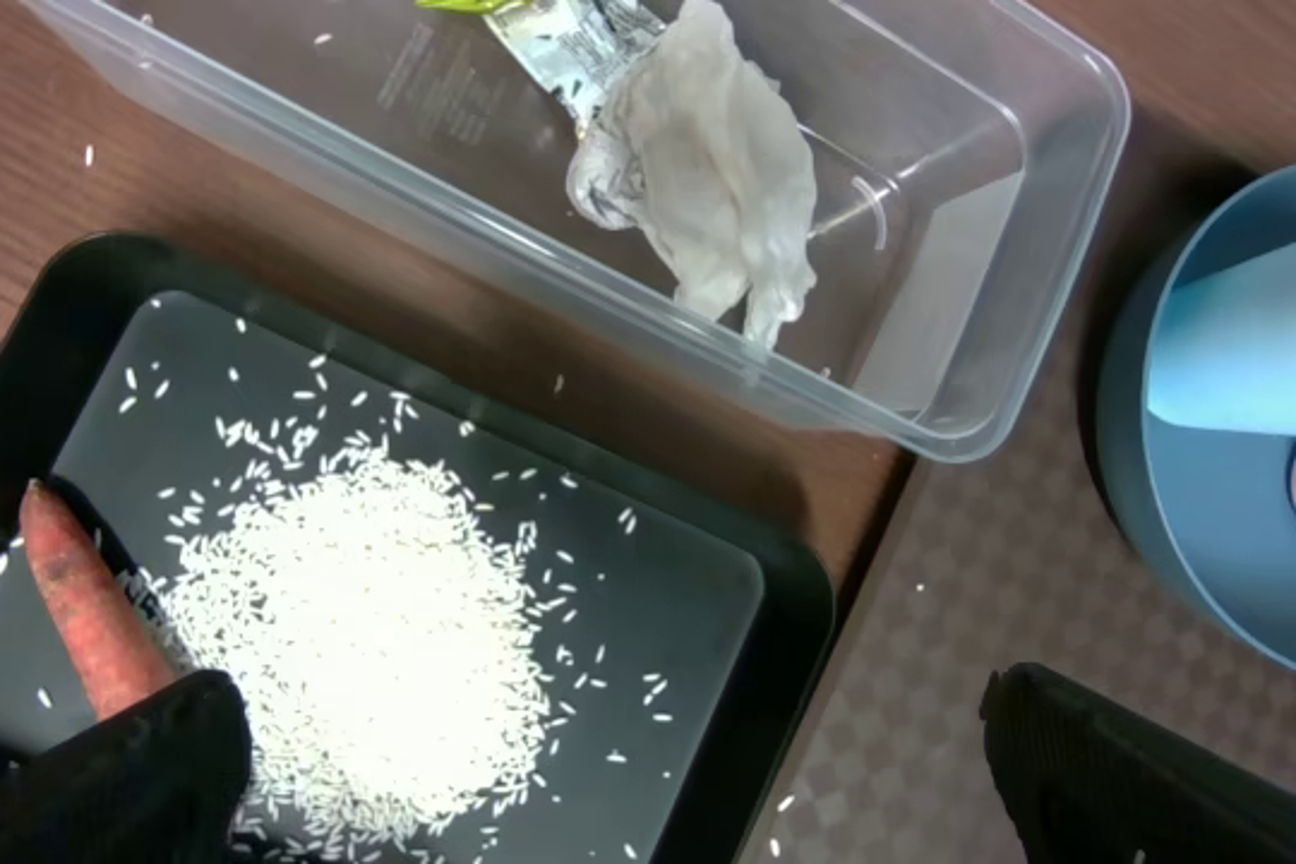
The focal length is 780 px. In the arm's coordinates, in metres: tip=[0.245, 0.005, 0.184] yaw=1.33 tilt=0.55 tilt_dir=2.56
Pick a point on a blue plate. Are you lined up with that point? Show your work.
Blue plate: pixel (1215, 529)
Spot straight below the gripper: (501, 553)
Offset right in the picture: about 0.306 m
Offset up in the picture: about 0.009 m
Picture right, in the arm's axes = (cos(yaw), sin(yaw)) = (cos(1.33), sin(1.33)) = (0.238, 0.971)
Picture up, in the arm's axes = (-sin(yaw), cos(yaw)) = (-0.971, 0.238)
Move = offset right * picture right + offset up * picture up = 0.306 * (0.238, 0.971) + 0.009 * (-0.971, 0.238) = (0.064, 0.299) m
Goal = tip + move = (0.245, 0.005) + (0.064, 0.299) = (0.309, 0.304) m
Length of the move = sqrt(0.064^2 + 0.299^2) = 0.306 m
Lined up (within 0.02 m)? 0.306 >= 0.02, so no
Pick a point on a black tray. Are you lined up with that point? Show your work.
Black tray: pixel (709, 610)
Spot straight below the gripper: (501, 553)
Offset right in the picture: about 0.078 m
Offset up in the picture: about -0.022 m
Picture right, in the arm's axes = (cos(yaw), sin(yaw)) = (cos(1.33), sin(1.33)) = (0.238, 0.971)
Picture up, in the arm's axes = (-sin(yaw), cos(yaw)) = (-0.971, 0.238)
Move = offset right * picture right + offset up * picture up = 0.078 * (0.238, 0.971) + (-0.022) * (-0.971, 0.238) = (0.040, 0.071) m
Goal = tip + move = (0.245, 0.005) + (0.040, 0.071) = (0.285, 0.076) m
Length of the move = sqrt(0.040^2 + 0.071^2) = 0.081 m
Lined up (within 0.02 m)? 0.081 >= 0.02, so no
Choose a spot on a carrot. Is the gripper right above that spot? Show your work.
Carrot: pixel (116, 656)
Spot straight below the gripper: (501, 553)
Offset right in the picture: about -0.121 m
Offset up in the picture: about -0.030 m
Picture right, in the arm's axes = (cos(yaw), sin(yaw)) = (cos(1.33), sin(1.33)) = (0.238, 0.971)
Picture up, in the arm's axes = (-sin(yaw), cos(yaw)) = (-0.971, 0.238)
Move = offset right * picture right + offset up * picture up = -0.121 * (0.238, 0.971) + (-0.030) * (-0.971, 0.238) = (0.000, -0.125) m
Goal = tip + move = (0.245, 0.005) + (0.000, -0.125) = (0.245, -0.120) m
Length of the move = sqrt(0.000^2 + (-0.125)^2) = 0.125 m
Lined up (within 0.02 m)? 0.125 >= 0.02, so no
